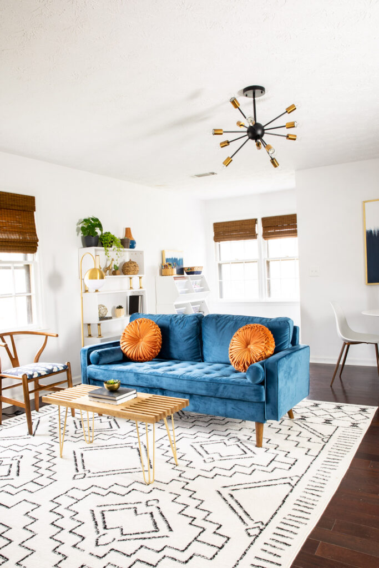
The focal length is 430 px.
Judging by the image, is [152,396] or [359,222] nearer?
[152,396]

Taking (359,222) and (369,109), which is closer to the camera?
(369,109)

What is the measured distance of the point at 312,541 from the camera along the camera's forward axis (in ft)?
6.59

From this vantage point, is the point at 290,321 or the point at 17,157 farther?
the point at 17,157

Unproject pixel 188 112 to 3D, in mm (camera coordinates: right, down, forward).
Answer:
(-9, -1445, 3623)

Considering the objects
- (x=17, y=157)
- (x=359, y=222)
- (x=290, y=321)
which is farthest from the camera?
(x=359, y=222)

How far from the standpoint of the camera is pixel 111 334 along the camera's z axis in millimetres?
5363

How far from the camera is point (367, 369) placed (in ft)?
17.3

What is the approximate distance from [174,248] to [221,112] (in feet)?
12.3

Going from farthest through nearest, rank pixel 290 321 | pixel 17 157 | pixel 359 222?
pixel 359 222
pixel 17 157
pixel 290 321

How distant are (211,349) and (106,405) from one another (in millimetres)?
1390

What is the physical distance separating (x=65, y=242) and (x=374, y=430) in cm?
385

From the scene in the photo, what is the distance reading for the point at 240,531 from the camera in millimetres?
2098

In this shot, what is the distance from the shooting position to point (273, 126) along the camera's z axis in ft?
13.4

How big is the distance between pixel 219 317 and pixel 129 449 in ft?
4.91

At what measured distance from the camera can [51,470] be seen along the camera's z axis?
112 inches

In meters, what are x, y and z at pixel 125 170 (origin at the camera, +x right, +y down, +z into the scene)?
(-0.82, -1.46, 5.51)

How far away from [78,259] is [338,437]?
3.60 meters

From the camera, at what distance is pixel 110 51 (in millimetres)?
2586

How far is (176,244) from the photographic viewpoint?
7332mm

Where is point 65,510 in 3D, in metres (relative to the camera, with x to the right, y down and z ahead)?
(-0.68, 1.24, 2.34)

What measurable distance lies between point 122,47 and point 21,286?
10.1 ft

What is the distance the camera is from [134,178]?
5.97m
